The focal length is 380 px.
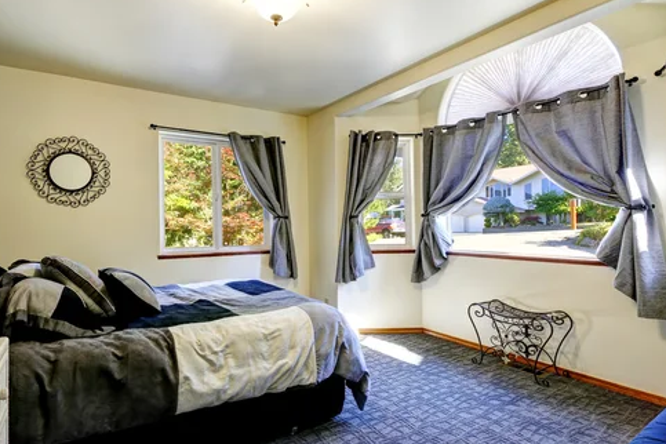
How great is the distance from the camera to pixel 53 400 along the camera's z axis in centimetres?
148

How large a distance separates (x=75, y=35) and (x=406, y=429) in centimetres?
340

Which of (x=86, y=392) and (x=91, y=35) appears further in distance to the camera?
(x=91, y=35)

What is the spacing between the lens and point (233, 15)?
237 centimetres

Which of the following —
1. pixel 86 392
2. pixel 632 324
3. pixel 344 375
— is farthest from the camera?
pixel 632 324

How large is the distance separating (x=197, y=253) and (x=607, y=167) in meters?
3.64

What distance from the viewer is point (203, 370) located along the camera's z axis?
1817 mm

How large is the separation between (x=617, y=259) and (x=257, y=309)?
257cm

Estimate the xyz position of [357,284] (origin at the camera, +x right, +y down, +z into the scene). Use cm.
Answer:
(26, 70, 424)

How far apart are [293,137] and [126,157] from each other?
192cm

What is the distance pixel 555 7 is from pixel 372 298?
3.00m

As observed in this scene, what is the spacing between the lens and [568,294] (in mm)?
3145

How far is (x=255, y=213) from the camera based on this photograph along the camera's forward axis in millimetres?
4351

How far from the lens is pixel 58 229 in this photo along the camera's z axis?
314cm

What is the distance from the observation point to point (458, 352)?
3.67m

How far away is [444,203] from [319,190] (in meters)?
1.43

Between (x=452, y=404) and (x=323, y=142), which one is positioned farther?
(x=323, y=142)

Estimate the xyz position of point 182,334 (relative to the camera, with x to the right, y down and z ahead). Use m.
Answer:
(-0.77, 0.57, 1.85)

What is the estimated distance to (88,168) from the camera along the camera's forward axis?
10.7ft

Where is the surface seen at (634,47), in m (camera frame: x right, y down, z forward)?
(2.11, -1.23, 2.83)

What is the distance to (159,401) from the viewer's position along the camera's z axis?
169 centimetres

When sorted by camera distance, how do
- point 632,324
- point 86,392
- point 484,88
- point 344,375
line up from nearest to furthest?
point 86,392 → point 344,375 → point 632,324 → point 484,88

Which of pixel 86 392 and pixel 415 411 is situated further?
pixel 415 411
